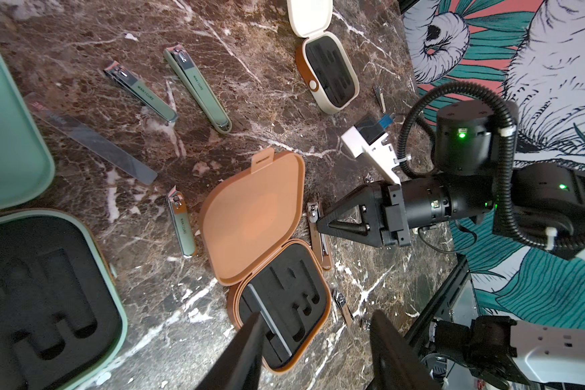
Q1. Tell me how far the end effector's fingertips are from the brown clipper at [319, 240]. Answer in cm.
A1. ~21.0 cm.

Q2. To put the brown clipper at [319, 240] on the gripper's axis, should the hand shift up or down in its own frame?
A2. Down.

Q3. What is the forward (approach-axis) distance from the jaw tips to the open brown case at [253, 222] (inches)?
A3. ~4.2 in.

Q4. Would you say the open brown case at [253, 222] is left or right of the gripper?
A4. Left.

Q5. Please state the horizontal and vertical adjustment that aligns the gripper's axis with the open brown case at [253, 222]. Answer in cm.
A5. Left: 5.5 cm / down: 2.4 cm.

